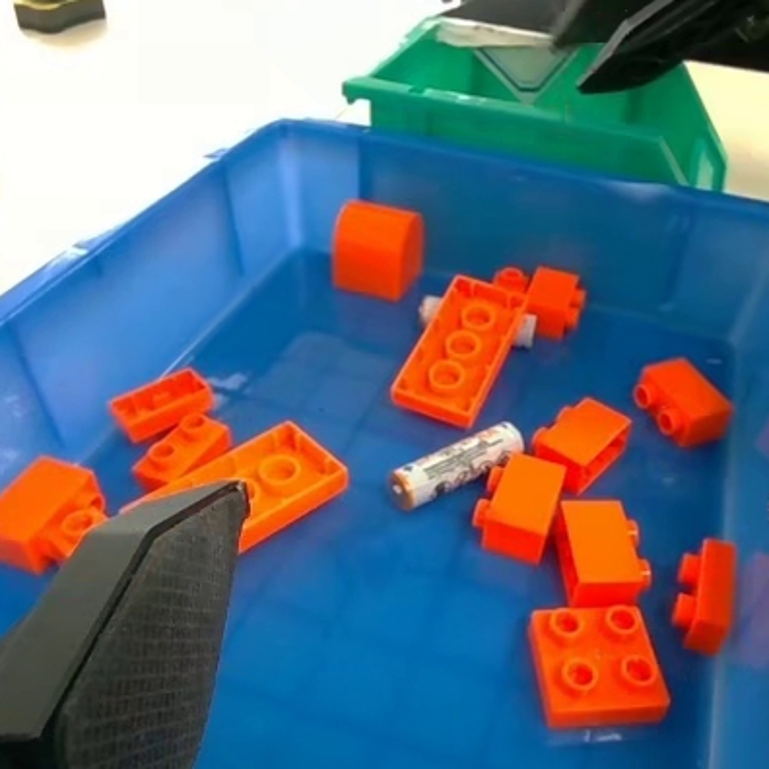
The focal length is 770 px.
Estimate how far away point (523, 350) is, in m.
0.310
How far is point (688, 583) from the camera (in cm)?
22.0
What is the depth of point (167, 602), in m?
0.075
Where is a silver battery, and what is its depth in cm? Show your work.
Pixel: (465, 461)
Edge pixels: (393, 494), (519, 434)
Size in the image = √((519 − 393)² + (494 − 434)²) = 140 px
Actual size ≈ 4.7 cm
Depth = focal length × actual size ÷ size in the image = 770 × 4.7 ÷ 140 = 25.9 cm
